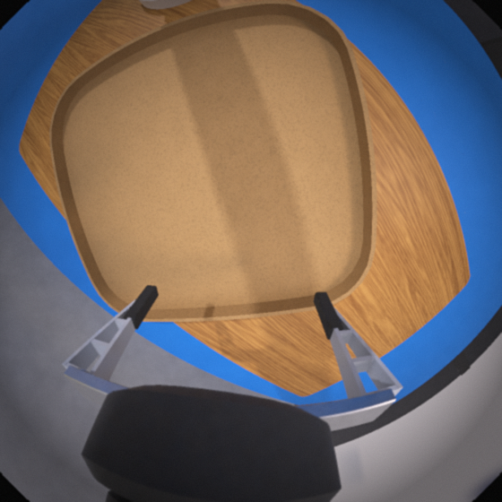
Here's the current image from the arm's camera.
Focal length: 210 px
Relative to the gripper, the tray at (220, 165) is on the left.
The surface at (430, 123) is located 241mm from the end effector's fingertips.
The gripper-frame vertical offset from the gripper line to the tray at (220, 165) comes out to 75mm up.
